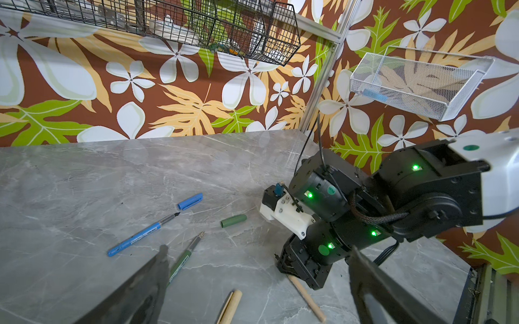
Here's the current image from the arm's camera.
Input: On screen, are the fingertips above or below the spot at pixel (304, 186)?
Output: The fingertips appear below the spot at pixel (304, 186) in the 2D image.
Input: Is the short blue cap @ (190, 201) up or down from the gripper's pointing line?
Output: Move down.
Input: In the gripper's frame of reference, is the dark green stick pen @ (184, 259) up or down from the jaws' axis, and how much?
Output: Shift 18.8 cm down.
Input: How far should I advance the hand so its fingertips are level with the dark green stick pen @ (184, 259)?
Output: That'd be 13.9 cm.
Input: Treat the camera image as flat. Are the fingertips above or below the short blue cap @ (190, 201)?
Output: The fingertips appear below the short blue cap @ (190, 201) in the camera image.
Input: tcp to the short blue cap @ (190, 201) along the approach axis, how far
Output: Approx. 25.4 cm.
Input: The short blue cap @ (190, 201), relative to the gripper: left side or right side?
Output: The answer is left.
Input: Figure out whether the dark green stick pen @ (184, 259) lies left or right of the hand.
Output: I'm going with left.
